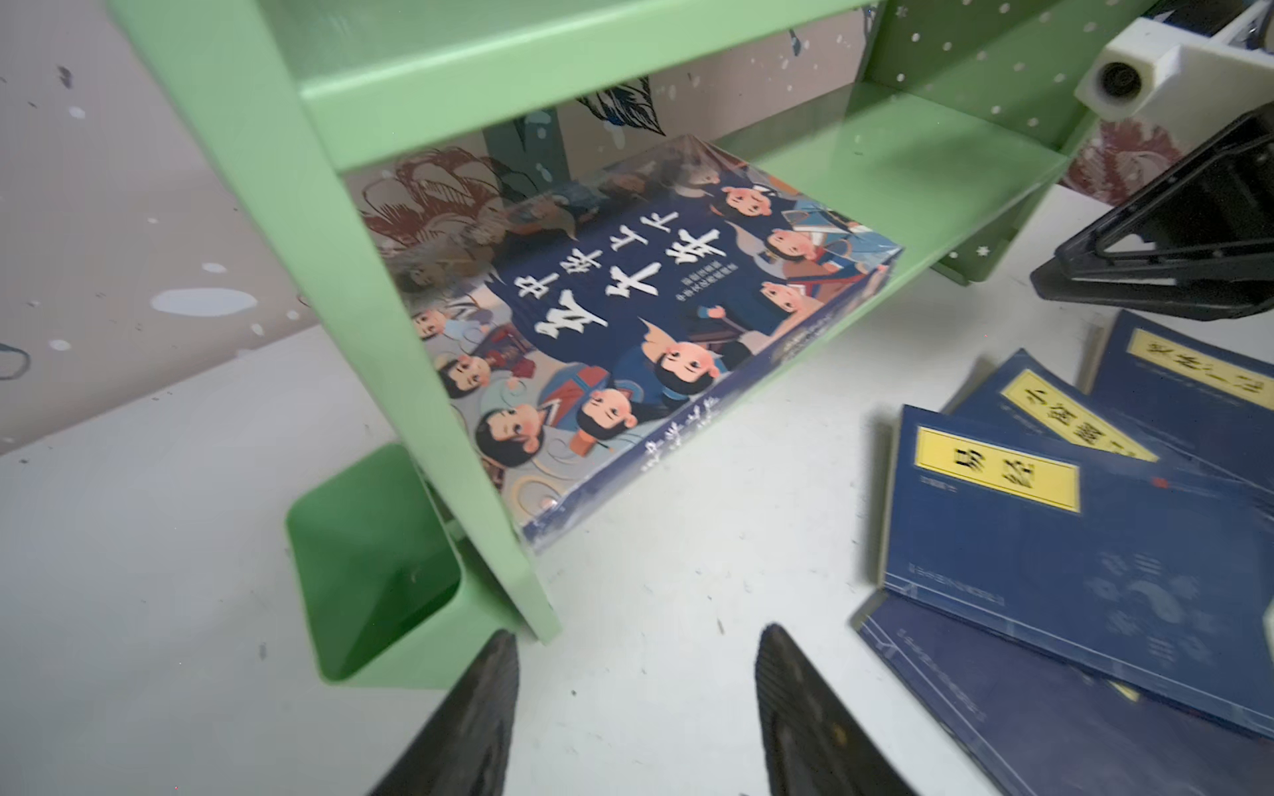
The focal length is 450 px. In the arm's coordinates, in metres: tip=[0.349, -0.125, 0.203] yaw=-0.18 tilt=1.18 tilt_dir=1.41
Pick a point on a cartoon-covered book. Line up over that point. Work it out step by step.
Cartoon-covered book: pixel (617, 302)
Going straight down, the gripper lands at: (643, 744)
Error right in the picture ≈ -0.008 m
Error up in the picture ≈ 0.149 m
Picture right, in the arm's axes = (cos(yaw), sin(yaw)) = (cos(-0.18), sin(-0.18)) = (0.984, -0.179)
Picture up, in the arm's axes = (-sin(yaw), cos(yaw)) = (0.179, 0.984)
Move = error right · picture right + error up · picture up = -0.008 · (0.984, -0.179) + 0.149 · (0.179, 0.984) = (0.019, 0.148) m
New position = tip + move = (0.349, -0.125) + (0.019, 0.148) = (0.368, 0.023) m
Length of the move = √(0.019² + 0.148²) = 0.149 m
Already lined up (within 0.02 m)? 0.149 ≥ 0.02, so no
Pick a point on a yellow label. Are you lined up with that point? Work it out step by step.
Yellow label: pixel (997, 468)
Going straight down, the gripper lands at: (643, 744)
Error right in the picture ≈ 0.241 m
Error up in the picture ≈ 0.134 m
Picture right, in the arm's axes = (cos(yaw), sin(yaw)) = (cos(-0.18), sin(-0.18)) = (0.984, -0.179)
Picture up, in the arm's axes = (-sin(yaw), cos(yaw)) = (0.179, 0.984)
Move = error right · picture right + error up · picture up = 0.241 · (0.984, -0.179) + 0.134 · (0.179, 0.984) = (0.261, 0.089) m
New position = tip + move = (0.349, -0.125) + (0.261, 0.089) = (0.610, -0.036) m
Length of the move = √(0.261² + 0.089²) = 0.276 m
Lined up (within 0.02 m)? 0.276 ≥ 0.02, so no
